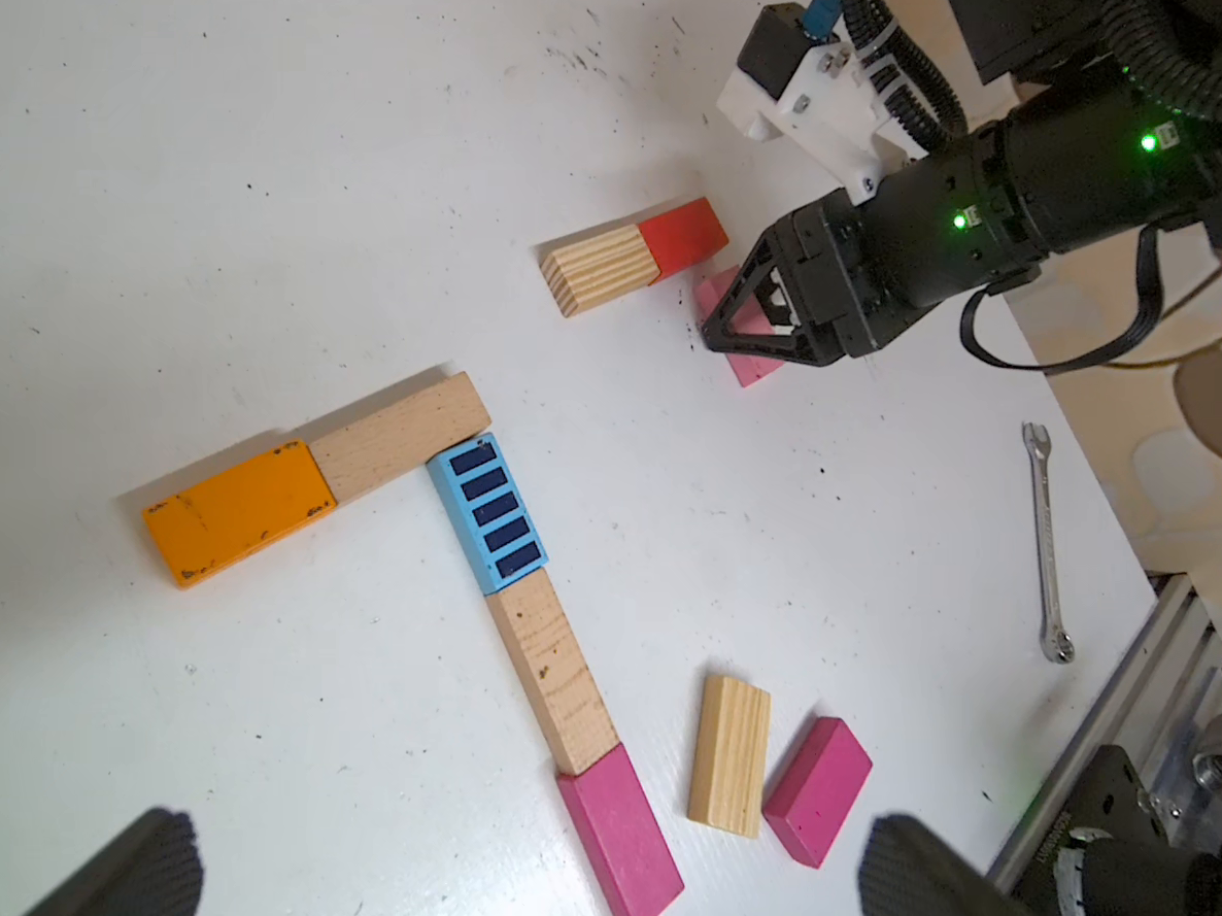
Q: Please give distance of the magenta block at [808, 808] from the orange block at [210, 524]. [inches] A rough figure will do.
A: 11 in
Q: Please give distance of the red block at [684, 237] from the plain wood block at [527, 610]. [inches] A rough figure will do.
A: 9 in
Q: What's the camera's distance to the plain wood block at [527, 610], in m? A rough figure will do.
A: 0.28 m
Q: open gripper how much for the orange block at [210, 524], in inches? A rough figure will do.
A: 1 in
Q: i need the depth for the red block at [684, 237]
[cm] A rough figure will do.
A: 38 cm
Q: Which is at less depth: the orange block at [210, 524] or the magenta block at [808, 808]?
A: the orange block
